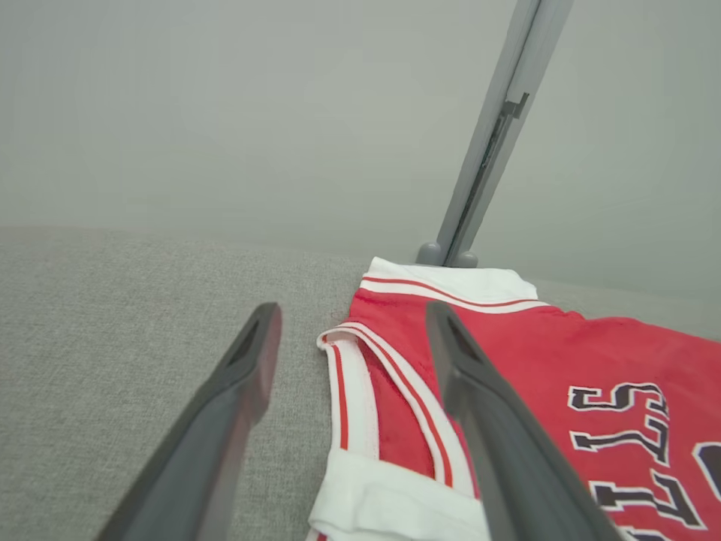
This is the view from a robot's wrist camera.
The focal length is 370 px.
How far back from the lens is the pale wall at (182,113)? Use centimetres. 55.5
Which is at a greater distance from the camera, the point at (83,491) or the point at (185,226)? point at (185,226)
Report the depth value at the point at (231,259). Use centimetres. 30.8
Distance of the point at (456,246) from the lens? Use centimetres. 69.0
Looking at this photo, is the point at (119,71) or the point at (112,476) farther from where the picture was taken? point at (119,71)
